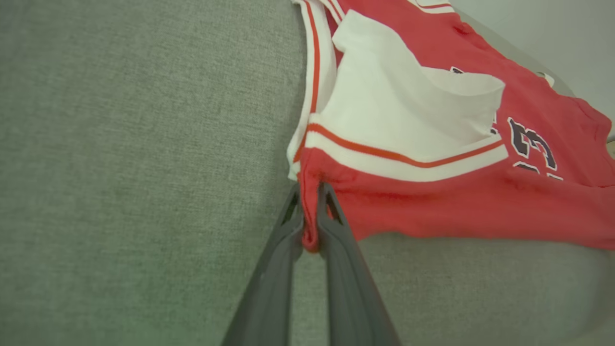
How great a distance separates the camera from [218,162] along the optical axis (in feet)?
0.353

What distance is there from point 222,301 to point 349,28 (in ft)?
0.562

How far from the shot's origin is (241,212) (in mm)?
105

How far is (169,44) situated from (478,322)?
9.56 inches

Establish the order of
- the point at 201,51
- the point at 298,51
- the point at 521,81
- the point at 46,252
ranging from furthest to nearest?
the point at 521,81 → the point at 298,51 → the point at 201,51 → the point at 46,252

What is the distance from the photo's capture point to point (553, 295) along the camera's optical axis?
0.178 meters

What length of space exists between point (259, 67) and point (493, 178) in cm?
18.3

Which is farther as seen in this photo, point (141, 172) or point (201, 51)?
point (201, 51)

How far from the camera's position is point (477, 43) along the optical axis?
252 millimetres

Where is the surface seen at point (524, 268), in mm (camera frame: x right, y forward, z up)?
(170, 172, -79)

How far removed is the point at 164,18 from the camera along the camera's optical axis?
0.400ft

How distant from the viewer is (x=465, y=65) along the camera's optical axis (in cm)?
21.4

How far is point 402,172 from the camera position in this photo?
0.428 feet

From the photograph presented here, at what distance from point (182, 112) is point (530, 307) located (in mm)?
269

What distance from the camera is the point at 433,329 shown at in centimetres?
12.9

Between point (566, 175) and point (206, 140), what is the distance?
33.3 cm

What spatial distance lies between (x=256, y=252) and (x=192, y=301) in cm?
2.9

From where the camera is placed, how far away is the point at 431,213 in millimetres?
140

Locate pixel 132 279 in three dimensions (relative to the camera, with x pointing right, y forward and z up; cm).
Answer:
(-6.3, 8.3, -4.1)

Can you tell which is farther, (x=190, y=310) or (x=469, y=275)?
(x=469, y=275)

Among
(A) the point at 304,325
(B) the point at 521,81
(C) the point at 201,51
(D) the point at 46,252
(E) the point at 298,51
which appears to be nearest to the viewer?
(D) the point at 46,252

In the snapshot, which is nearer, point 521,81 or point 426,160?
point 426,160

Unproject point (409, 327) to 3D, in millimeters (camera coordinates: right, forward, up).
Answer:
(56, 124, -87)
